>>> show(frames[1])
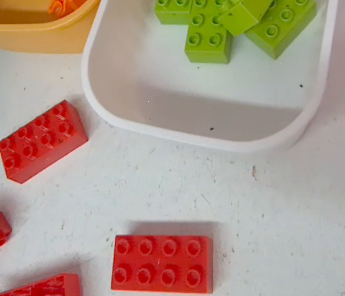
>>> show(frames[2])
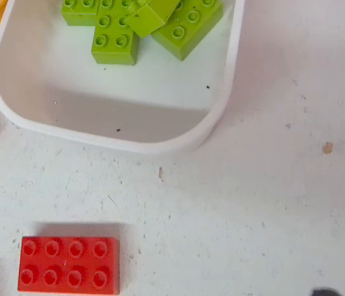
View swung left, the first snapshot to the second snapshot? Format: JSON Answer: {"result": "no"}
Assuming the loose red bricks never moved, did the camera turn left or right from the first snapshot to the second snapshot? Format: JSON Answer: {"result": "right"}
